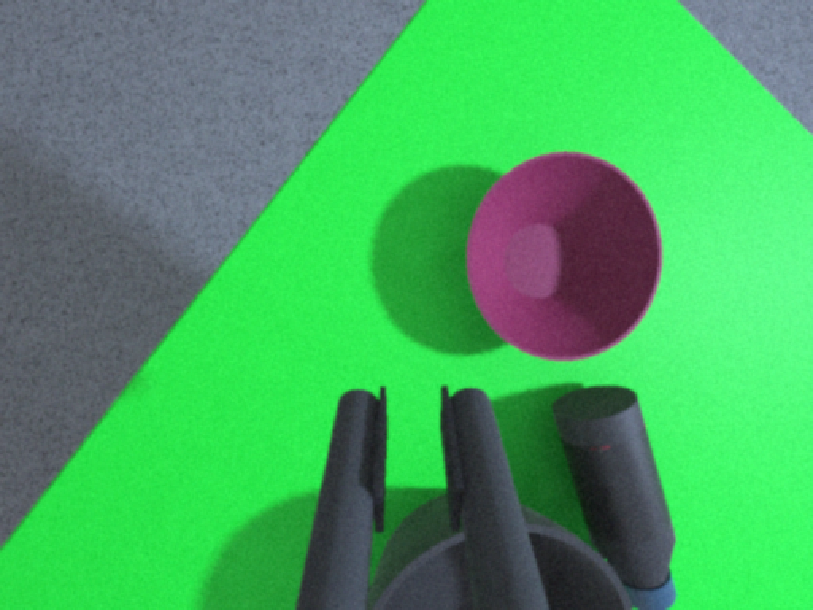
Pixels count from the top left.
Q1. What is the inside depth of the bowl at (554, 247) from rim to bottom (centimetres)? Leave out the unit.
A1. 3.3

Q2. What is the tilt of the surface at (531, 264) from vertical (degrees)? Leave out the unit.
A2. 90

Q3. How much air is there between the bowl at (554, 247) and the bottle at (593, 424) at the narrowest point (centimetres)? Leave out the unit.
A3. 2.9

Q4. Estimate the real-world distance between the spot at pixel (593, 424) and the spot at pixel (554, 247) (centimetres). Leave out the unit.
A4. 10.0

